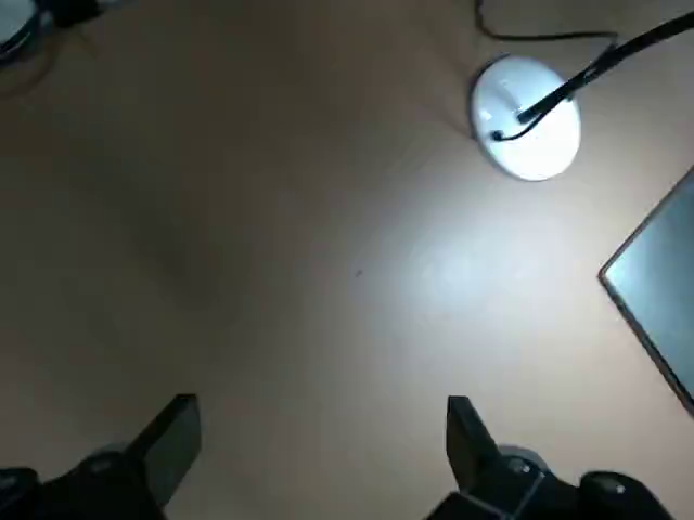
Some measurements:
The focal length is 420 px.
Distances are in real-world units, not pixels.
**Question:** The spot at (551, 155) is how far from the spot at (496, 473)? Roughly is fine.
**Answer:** 45 cm

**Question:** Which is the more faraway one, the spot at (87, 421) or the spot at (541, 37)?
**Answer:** the spot at (541, 37)

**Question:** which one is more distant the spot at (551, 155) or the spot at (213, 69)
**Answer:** the spot at (551, 155)

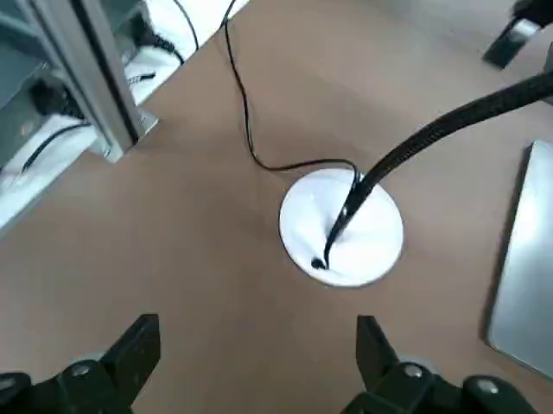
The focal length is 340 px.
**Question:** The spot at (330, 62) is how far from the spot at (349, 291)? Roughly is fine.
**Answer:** 34 cm

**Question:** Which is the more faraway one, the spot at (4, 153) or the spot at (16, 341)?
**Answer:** the spot at (4, 153)

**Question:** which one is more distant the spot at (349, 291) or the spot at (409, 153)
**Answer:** the spot at (349, 291)

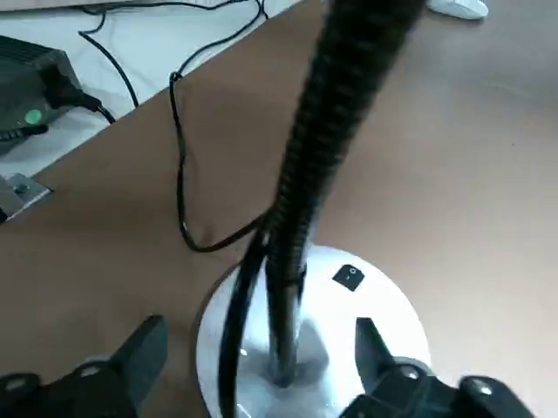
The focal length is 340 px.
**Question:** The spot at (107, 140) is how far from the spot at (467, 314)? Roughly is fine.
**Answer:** 35 cm

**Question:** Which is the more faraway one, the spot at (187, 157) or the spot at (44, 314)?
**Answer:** the spot at (187, 157)

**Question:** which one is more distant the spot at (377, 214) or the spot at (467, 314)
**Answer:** the spot at (377, 214)

